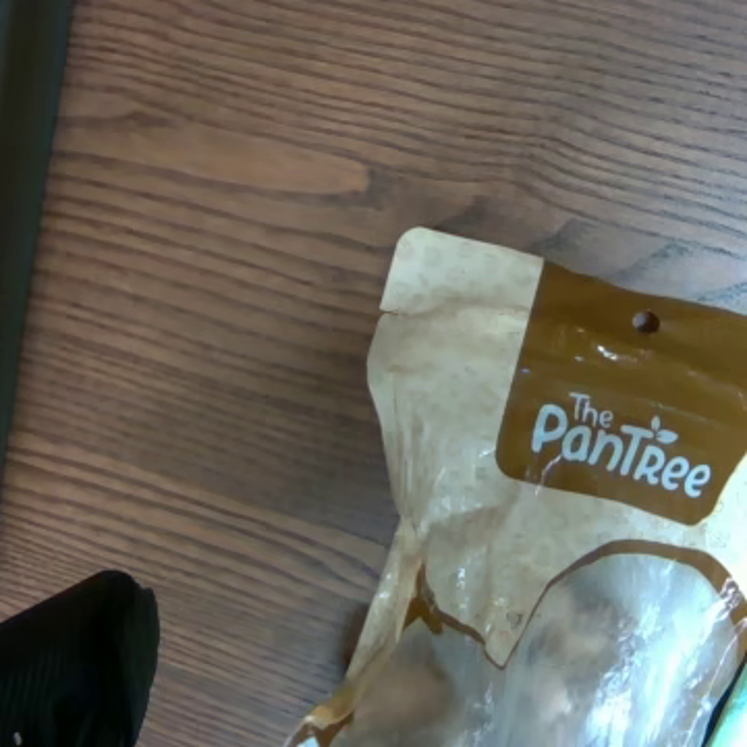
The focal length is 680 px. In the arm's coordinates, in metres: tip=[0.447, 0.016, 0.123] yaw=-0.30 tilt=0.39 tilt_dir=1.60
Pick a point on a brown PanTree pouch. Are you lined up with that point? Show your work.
Brown PanTree pouch: pixel (633, 434)
Spot straight below the gripper: (507, 472)
Offset right in the picture ≈ 0.034 m
Offset up in the picture ≈ 0.009 m
Picture right, in the arm's axes = (cos(yaw), sin(yaw)) = (cos(-0.30), sin(-0.30)) = (0.955, -0.296)
Picture up, in the arm's axes = (-sin(yaw), cos(yaw)) = (0.296, 0.955)
Move = offset right * picture right + offset up * picture up = 0.034 * (0.955, -0.296) + 0.009 * (0.296, 0.955) = (0.035, -0.001) m
Target = tip + move = (0.447, 0.016) + (0.035, -0.001) = (0.482, 0.015) m
Length of the move = sqrt(0.035^2 + (-0.001)^2) = 0.035 m
Lined up (within 0.02 m)? 0.035 >= 0.02, so no
